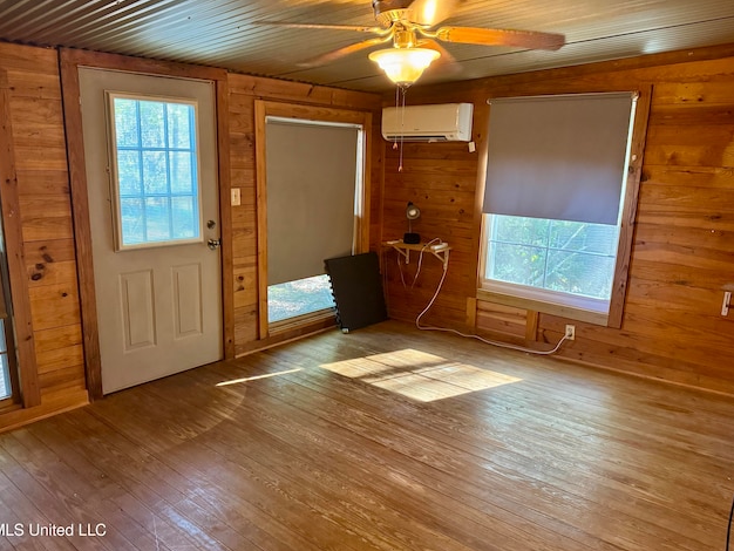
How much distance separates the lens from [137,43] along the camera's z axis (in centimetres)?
281

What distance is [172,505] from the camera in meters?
2.26

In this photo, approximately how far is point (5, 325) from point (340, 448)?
2.03 meters

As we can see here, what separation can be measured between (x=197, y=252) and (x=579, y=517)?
2.86m

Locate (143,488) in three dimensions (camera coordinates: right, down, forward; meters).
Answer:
(-1.05, 1.00, 2.38)

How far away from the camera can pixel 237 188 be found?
3.80 meters

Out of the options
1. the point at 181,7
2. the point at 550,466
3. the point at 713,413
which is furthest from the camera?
the point at 713,413

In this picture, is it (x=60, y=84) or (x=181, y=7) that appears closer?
(x=181, y=7)

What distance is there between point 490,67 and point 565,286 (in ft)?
5.84

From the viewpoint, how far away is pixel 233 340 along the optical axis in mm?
3983

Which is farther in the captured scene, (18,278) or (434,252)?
(434,252)

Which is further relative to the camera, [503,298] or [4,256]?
[503,298]

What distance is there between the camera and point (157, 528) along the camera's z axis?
2126 mm

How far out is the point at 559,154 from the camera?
3.76 metres

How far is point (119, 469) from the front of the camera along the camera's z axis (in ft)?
8.25

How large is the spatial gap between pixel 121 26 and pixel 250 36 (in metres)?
0.62

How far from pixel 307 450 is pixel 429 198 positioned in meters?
2.70

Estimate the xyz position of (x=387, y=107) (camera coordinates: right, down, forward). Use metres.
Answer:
(0.19, -1.57, 4.71)

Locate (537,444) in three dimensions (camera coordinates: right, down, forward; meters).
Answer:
(0.95, 0.94, 2.81)

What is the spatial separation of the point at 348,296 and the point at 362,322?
0.30m

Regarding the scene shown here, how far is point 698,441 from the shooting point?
113 inches

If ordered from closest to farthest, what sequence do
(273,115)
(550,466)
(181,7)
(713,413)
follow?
(181,7) < (550,466) < (713,413) < (273,115)

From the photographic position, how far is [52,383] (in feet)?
9.97
